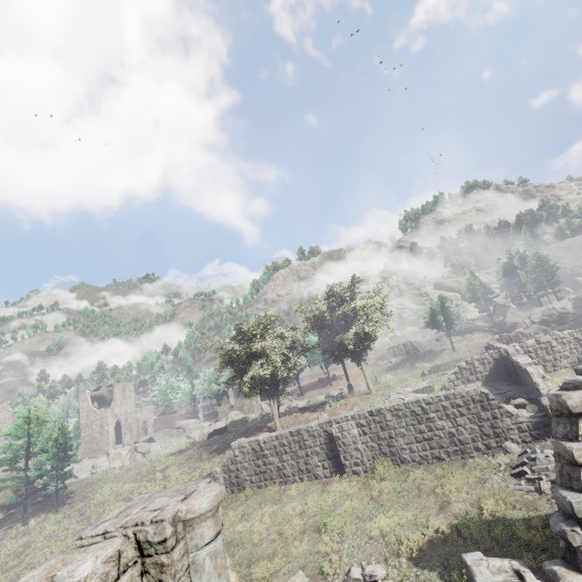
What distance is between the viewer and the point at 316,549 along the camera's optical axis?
1287 centimetres

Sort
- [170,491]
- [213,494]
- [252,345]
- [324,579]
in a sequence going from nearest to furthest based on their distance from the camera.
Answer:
[213,494], [170,491], [324,579], [252,345]

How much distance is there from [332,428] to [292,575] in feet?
23.3

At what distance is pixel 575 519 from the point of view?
7.01 meters

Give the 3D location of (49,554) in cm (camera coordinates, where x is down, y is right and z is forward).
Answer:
(1658, -1518, 2092)

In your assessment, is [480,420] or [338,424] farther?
[338,424]

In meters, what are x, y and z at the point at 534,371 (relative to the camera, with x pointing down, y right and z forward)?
(4.36, 13.02, 17.22)

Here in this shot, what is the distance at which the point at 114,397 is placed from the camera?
55738mm

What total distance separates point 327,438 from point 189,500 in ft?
51.1

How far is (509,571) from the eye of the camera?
7737 mm

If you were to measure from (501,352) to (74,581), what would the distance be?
26503mm

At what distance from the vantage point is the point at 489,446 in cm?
1512

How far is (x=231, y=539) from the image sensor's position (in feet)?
52.0

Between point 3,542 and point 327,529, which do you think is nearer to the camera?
point 327,529

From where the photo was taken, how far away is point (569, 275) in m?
78.6

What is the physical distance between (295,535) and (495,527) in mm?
7940

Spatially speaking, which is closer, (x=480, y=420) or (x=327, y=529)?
(x=327, y=529)

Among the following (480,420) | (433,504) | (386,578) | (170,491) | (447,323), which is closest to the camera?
(170,491)

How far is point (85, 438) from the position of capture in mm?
53926

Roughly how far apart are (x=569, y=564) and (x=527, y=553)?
2.79 metres

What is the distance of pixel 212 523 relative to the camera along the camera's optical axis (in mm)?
4360

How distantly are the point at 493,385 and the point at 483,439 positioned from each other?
8.49m

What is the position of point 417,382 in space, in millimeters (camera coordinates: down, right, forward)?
(8111, 11179, 28635)
